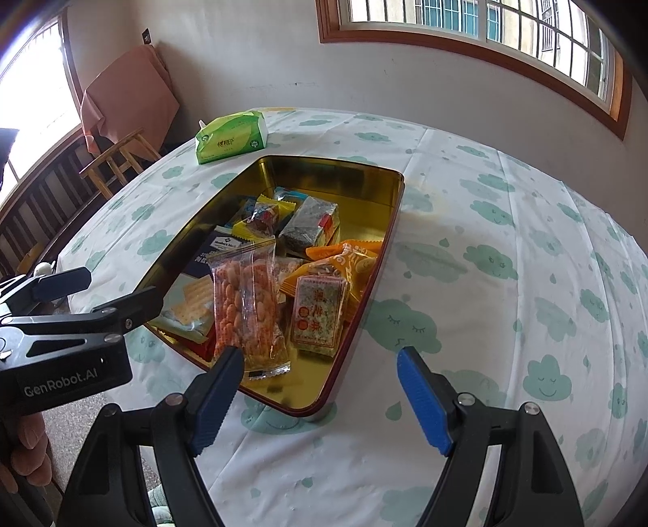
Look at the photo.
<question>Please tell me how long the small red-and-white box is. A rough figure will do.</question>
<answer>2 inches</answer>
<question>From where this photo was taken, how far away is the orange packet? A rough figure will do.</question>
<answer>7 inches</answer>
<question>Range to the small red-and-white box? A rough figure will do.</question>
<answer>6 inches</answer>
